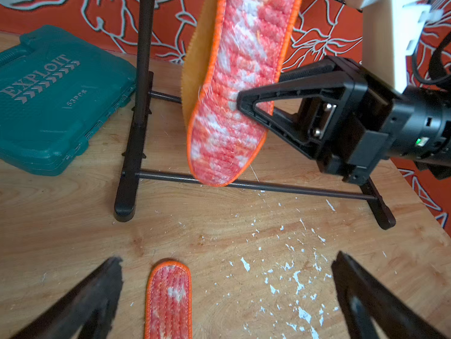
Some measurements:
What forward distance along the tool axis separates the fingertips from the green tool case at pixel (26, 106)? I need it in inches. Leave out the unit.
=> 8.5
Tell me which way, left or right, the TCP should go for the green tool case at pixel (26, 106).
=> left
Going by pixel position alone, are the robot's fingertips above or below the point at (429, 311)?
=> above
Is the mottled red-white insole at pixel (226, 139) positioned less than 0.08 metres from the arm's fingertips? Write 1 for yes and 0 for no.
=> 0
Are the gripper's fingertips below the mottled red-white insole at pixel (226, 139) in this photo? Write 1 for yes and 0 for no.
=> 1
